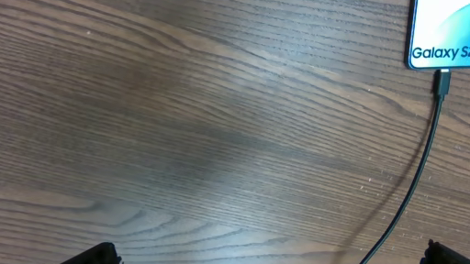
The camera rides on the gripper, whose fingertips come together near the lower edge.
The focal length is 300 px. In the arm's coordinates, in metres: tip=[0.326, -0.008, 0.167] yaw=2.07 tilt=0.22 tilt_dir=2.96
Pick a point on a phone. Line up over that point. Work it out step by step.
Phone: pixel (453, 17)
Spot straight below the gripper: (234, 137)
Error right in the picture: about 0.182 m
Error up in the picture: about 0.101 m
Picture right, in the arm's axes = (cos(yaw), sin(yaw)) = (cos(2.07), sin(2.07)) = (-0.479, 0.878)
Picture up, in the arm's axes = (-sin(yaw), cos(yaw)) = (-0.878, -0.479)
Move = error right * picture right + error up * picture up = 0.182 * (-0.479, 0.878) + 0.101 * (-0.878, -0.479) = (-0.176, 0.111) m
Target = tip + move = (0.326, -0.008) + (-0.176, 0.111) = (0.150, 0.103) m
Distance to move = sqrt((-0.176)^2 + 0.111^2) = 0.208 m
Lined up already (within 0.02 m)? 0.208 >= 0.02, so no
